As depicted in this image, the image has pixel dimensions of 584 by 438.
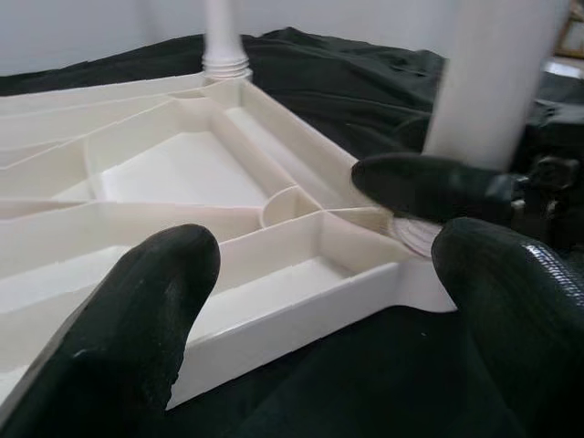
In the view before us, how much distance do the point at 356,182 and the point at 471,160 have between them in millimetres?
54

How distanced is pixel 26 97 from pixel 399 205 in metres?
0.306

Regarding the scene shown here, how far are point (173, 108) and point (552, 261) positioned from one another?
0.311 metres

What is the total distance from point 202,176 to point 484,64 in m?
0.194

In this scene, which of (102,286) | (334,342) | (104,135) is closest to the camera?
(102,286)

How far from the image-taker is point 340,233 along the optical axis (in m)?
0.197

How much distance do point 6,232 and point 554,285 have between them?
0.220 metres

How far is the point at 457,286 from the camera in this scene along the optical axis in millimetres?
90

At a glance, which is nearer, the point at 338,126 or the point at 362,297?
the point at 362,297

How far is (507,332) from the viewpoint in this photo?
0.071 m

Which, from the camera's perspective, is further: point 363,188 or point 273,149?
point 273,149

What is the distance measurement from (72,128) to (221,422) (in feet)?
0.859

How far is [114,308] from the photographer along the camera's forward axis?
0.060m

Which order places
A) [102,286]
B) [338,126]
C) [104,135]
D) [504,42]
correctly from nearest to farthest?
1. [102,286]
2. [504,42]
3. [104,135]
4. [338,126]

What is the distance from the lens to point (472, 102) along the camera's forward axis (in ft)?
0.489

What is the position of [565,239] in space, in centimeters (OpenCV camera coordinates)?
(10.9, 0.8, 14.9)

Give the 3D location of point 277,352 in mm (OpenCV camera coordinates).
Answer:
(-8, 58, 161)

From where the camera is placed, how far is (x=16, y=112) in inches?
11.70

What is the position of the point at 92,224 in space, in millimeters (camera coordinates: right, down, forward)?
(-108, 2, 197)

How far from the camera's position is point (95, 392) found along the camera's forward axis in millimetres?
55

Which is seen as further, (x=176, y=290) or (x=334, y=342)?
(x=334, y=342)

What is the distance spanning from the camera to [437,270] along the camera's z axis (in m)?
0.100

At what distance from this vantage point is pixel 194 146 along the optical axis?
1.017 feet
